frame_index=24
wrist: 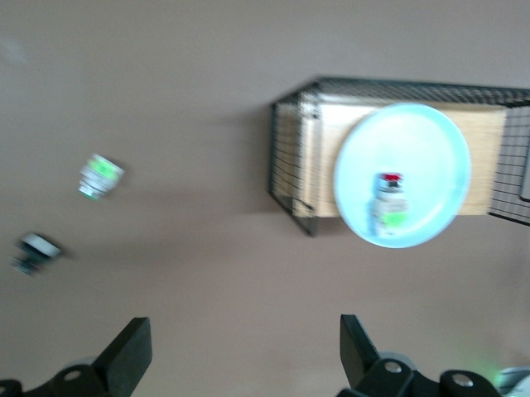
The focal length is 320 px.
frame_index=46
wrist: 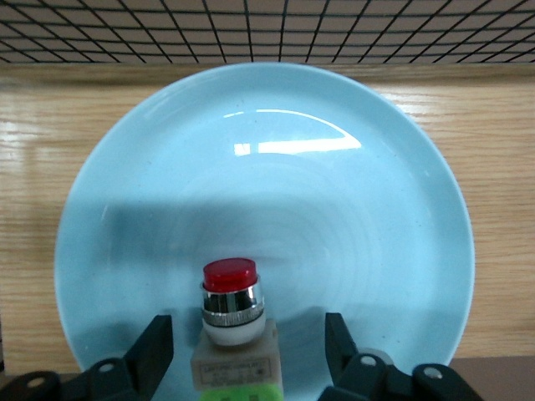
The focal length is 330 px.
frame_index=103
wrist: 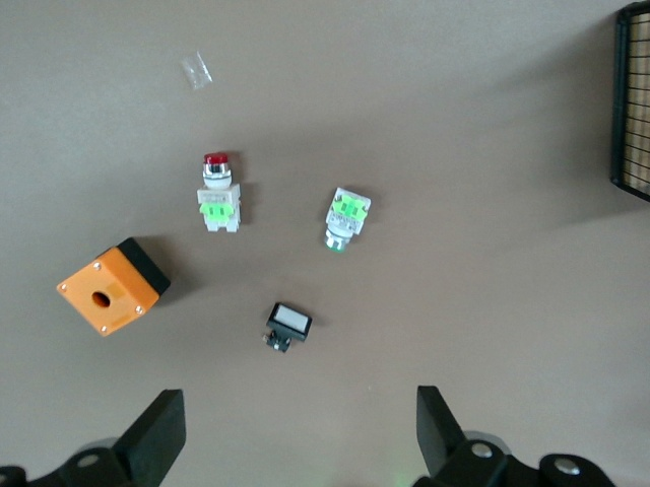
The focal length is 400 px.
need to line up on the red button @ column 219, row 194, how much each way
10.3 cm to the left and 9.6 cm up
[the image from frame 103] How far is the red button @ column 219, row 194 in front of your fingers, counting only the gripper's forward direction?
25.0 cm
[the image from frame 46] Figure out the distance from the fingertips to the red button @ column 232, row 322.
3.0 cm
